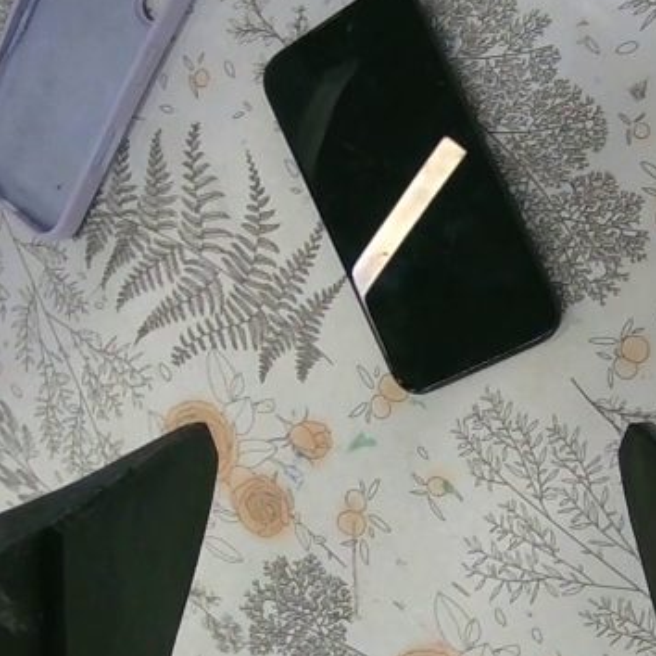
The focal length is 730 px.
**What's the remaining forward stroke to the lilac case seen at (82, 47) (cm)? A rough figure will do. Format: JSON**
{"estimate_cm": 24}

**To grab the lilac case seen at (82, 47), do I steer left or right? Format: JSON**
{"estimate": "left"}

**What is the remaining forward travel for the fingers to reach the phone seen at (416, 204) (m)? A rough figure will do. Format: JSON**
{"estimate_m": 0.14}

